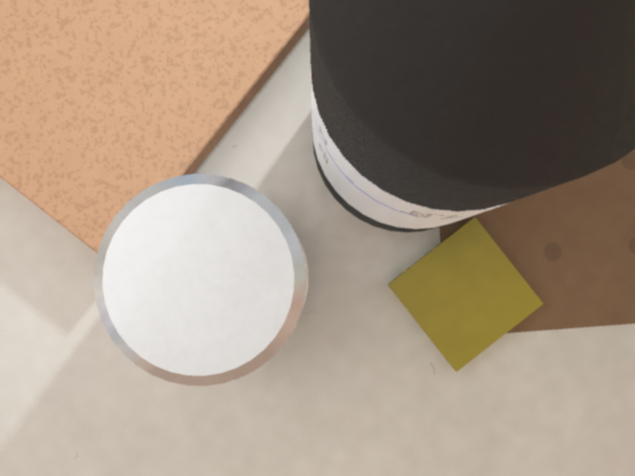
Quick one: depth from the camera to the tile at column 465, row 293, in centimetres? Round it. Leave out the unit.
42
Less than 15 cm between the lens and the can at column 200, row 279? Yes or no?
No.
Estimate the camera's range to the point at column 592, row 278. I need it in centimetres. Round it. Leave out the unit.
43
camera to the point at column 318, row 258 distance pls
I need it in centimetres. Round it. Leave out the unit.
43
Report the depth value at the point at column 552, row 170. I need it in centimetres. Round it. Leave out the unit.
19
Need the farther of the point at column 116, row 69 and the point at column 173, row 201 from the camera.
point at column 116, row 69
